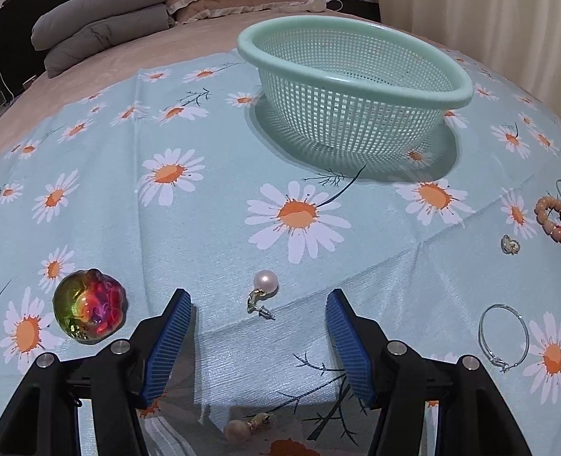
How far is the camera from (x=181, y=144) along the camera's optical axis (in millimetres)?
211

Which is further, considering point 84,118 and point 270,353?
point 84,118

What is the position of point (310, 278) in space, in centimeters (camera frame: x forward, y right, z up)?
(13.9, 1.6, -2.6)

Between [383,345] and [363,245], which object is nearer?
[383,345]

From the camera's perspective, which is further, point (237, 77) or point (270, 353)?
point (237, 77)

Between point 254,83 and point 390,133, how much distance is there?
0.621 feet

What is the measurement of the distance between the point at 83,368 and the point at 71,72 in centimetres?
109.3

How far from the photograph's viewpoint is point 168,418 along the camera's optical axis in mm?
95

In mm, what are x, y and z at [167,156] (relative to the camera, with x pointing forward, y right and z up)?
(201, -90, 57)

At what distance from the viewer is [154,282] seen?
0.138 m

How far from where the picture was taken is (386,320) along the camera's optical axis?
0.413 ft

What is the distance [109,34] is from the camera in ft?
2.427

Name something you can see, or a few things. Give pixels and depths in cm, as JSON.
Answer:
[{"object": "pearl earring", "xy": [265, 287], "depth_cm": 13.1}]

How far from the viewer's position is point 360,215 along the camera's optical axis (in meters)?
0.165

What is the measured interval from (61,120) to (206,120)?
0.308 meters

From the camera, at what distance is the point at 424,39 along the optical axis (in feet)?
2.088

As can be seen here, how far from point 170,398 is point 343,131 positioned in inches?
7.52

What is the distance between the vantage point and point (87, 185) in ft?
0.631
